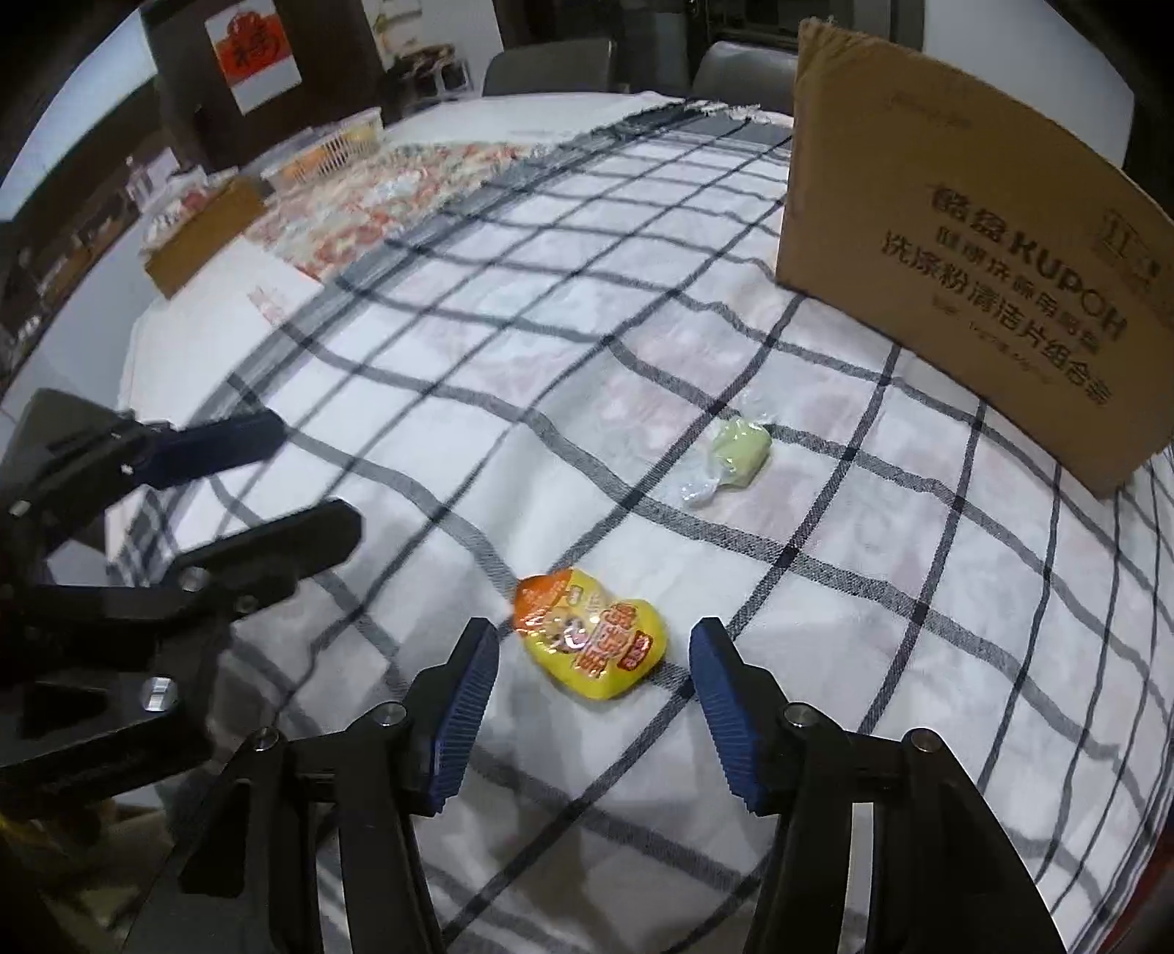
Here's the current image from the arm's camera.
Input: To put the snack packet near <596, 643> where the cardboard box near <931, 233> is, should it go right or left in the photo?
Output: right
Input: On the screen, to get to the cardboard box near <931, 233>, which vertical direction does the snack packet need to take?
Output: up
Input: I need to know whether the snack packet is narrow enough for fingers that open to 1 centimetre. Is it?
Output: no
